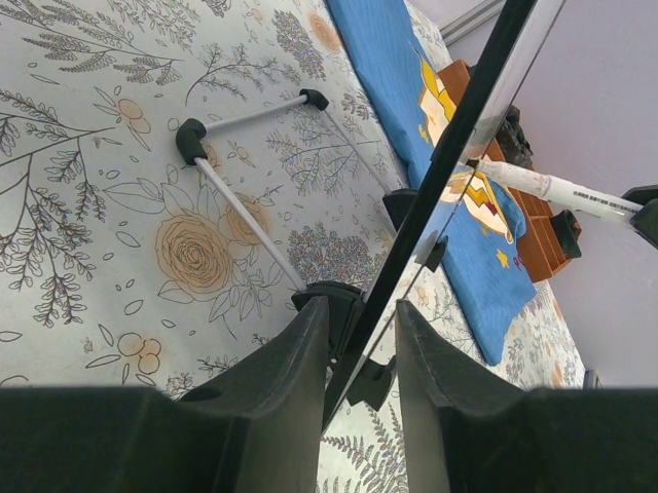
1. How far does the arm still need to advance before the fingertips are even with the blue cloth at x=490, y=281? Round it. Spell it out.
twenty centimetres
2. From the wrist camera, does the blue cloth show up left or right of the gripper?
right
